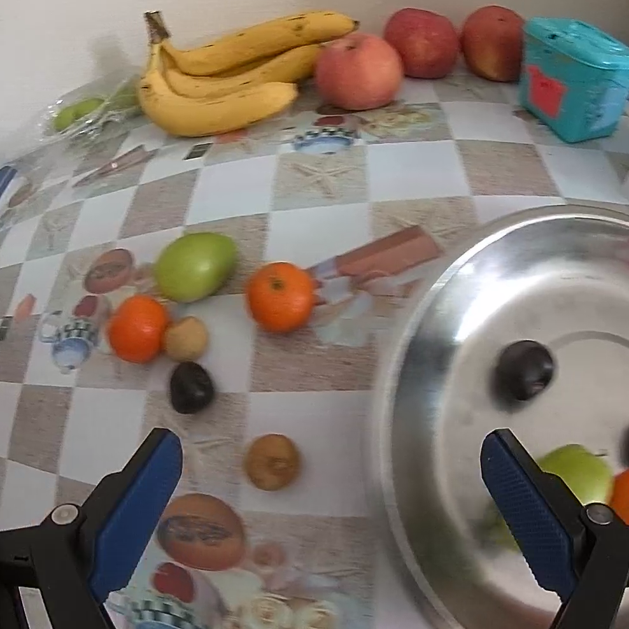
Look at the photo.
How wide is the brown fruit at (272, 461) where the fingers would close on it? Answer in a sentence.
=> A gripper closing on the brown fruit at (272, 461) needs an opening of about 2.6 cm.
depth of the teal box at (575, 78)
Answer in a sentence.
=> The z-distance from the camera to the teal box at (575, 78) is 19.3 cm.
Is the green apple at (582, 469) farther from the camera than the brown fruit at (272, 461), or is it the other way around? Answer in a sentence.
=> Of the green apple at (582, 469) and the brown fruit at (272, 461), the more remote from the camera is the brown fruit.
